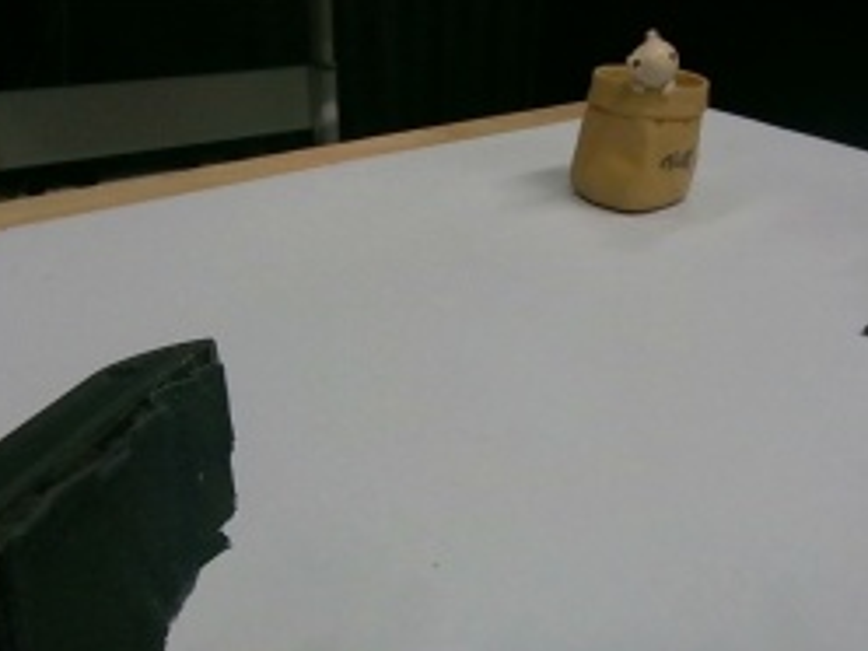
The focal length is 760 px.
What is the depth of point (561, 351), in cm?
33.1
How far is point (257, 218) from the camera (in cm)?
43.1
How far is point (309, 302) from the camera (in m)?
0.350
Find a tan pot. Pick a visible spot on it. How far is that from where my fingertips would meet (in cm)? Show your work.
Where the fingertips would meet: at (589, 397), depth ≈ 11.4 cm
Tan pot: at (635, 159), depth ≈ 46.5 cm
Forward = object depth − fingertip depth = 46.5 − 11.4 = 35.1 cm
Right of the fingertips ≈ 5.8 cm
Down from the fingertips ≈ -12.3 cm
Distance = √(forward² + right² + down²) = √(35.1² + 5.8² + (-12.3)²) = 37.6 cm
